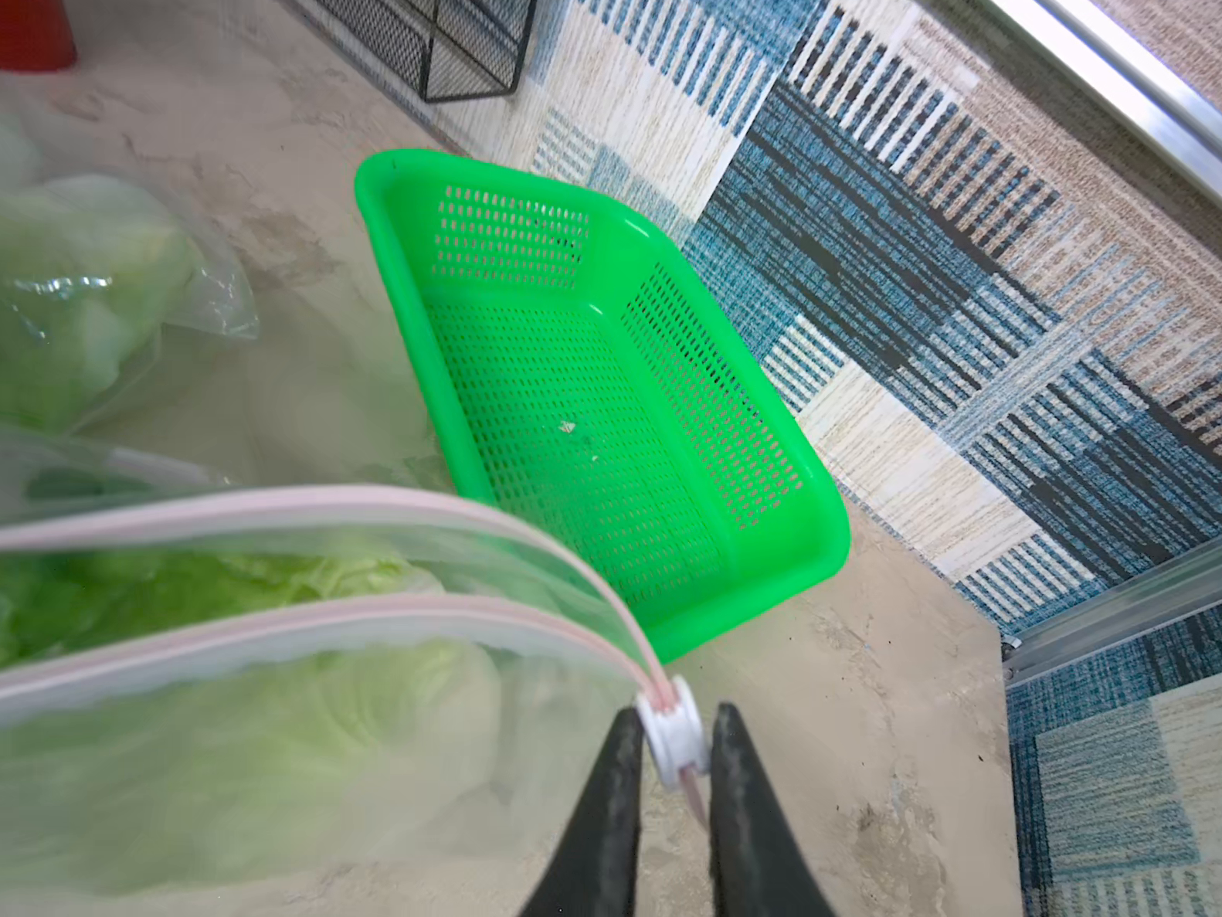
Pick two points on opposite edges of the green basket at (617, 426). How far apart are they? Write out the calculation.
Actual size ≈ 38.1 cm
Opposite edges: (428, 151), (736, 625)
Size in the image = √((736 - 428)² + (625 - 151)²) = 565 px
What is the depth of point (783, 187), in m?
0.507
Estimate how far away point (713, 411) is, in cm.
46.6
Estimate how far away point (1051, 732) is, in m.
0.523
